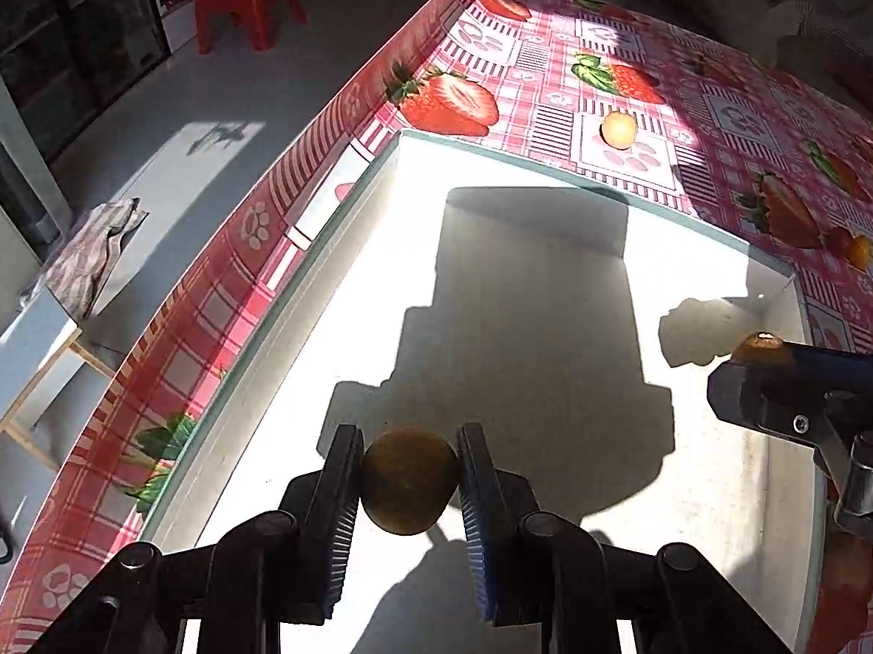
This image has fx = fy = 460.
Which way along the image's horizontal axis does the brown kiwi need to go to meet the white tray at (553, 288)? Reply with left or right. Right
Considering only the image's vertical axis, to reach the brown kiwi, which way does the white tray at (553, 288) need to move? Down
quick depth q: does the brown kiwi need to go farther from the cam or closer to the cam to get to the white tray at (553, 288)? Farther
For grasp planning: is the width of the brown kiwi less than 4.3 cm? Yep
